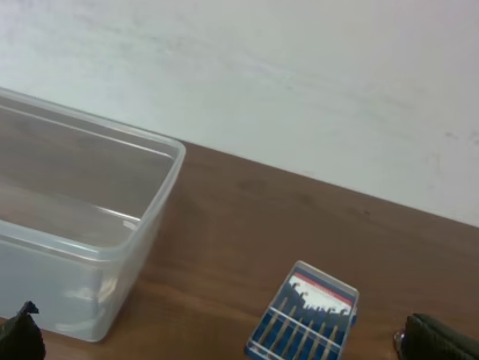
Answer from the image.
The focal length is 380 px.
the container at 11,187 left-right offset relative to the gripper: Left by 22 cm.
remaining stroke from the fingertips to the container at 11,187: 30 cm.
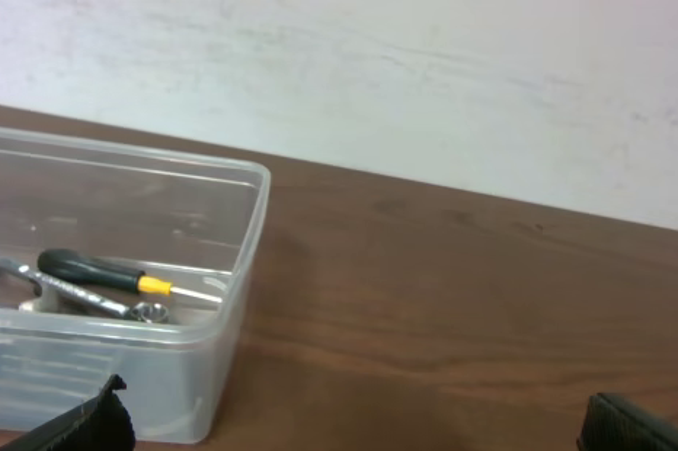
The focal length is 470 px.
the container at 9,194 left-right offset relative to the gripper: Left by 27 cm.
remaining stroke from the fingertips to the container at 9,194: 28 cm.
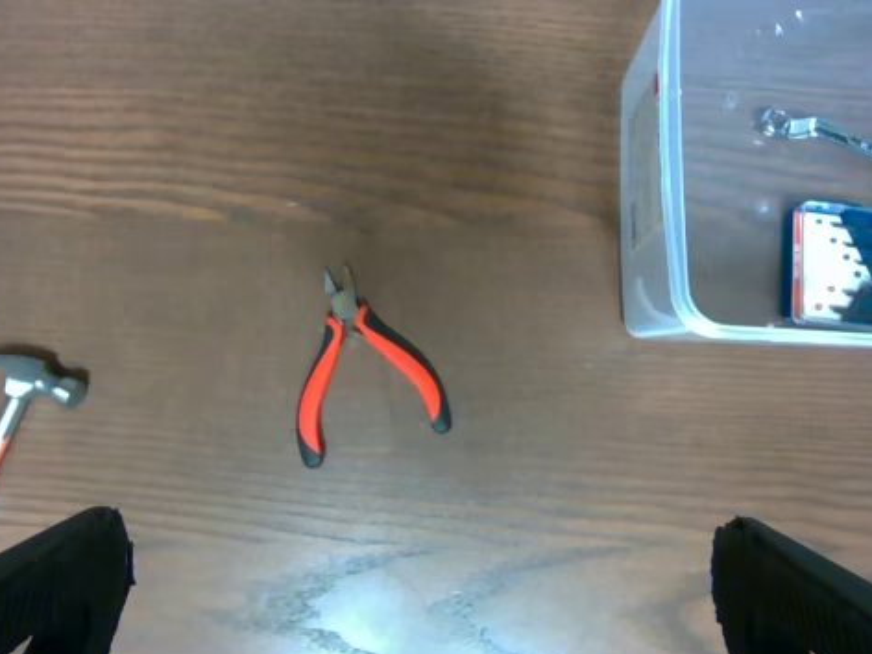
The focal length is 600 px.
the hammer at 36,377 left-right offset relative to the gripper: Left by 21 cm.
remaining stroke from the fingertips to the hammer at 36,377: 20 cm.
